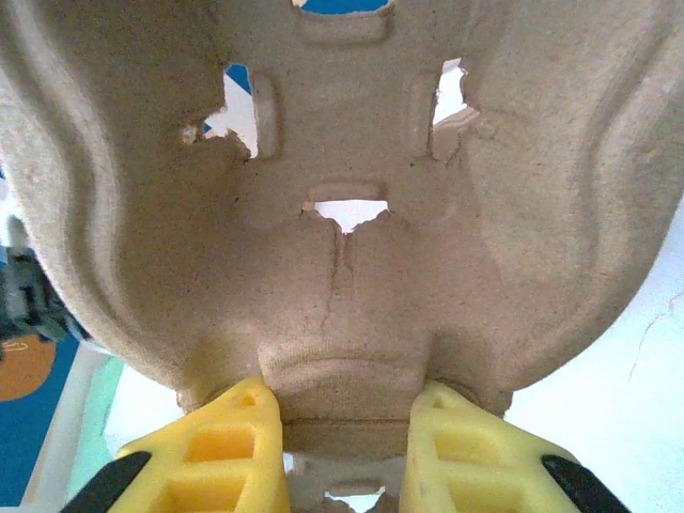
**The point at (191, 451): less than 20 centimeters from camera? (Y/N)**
Y

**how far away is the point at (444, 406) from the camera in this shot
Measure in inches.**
3.2

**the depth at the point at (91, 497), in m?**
0.054

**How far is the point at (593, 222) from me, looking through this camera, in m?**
0.070

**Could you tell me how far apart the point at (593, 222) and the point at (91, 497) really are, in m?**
0.085

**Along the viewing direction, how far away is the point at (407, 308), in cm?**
8.6

